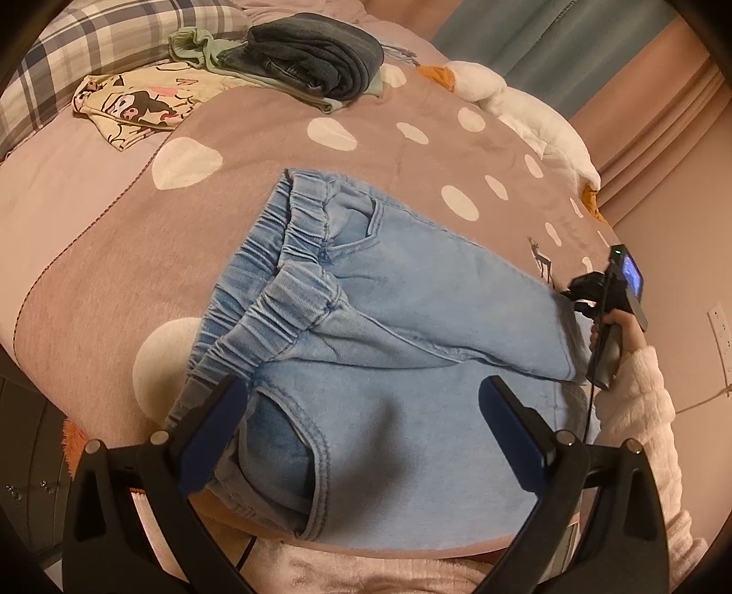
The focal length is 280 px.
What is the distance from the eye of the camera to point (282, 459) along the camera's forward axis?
12.5cm

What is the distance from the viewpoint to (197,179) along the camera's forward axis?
191mm

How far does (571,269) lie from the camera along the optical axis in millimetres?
502

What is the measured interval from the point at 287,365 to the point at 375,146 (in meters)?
0.315

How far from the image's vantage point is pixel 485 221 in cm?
37.8

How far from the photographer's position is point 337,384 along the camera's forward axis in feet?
0.521

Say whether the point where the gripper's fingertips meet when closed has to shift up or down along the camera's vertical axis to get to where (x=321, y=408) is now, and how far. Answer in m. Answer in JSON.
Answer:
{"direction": "down", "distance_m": 0.026}

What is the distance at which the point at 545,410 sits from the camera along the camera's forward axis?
9.52 inches

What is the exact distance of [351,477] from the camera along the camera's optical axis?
0.430 feet

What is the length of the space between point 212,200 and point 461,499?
0.294 meters

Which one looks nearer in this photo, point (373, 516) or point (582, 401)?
point (373, 516)

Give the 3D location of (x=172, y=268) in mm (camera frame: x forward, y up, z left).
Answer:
(153, 20, 128)

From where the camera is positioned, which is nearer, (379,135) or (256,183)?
(256,183)

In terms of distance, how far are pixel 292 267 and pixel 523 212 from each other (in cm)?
52.7

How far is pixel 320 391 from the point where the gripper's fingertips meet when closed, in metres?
0.038

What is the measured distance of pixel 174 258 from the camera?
0.156 metres

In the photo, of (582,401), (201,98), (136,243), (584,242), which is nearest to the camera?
(136,243)

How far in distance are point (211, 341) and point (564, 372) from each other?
1.137ft

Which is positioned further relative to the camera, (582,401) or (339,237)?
(582,401)

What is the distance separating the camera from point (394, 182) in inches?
12.30

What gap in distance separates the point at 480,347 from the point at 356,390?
116 millimetres

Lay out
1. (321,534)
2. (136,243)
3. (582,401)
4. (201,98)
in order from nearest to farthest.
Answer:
(321,534), (136,243), (201,98), (582,401)

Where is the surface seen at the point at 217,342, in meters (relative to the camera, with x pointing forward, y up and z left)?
(0.127, -0.022, 0.075)

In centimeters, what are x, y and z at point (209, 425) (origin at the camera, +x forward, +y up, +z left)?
(7.4, -4.1, 5.0)

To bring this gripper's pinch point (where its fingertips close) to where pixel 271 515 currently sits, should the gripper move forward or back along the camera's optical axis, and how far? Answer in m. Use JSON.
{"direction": "back", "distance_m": 0.022}

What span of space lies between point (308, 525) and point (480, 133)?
2.200 feet

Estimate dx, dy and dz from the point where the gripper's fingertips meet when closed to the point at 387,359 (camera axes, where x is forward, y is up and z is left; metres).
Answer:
(0.039, -0.002, -0.013)
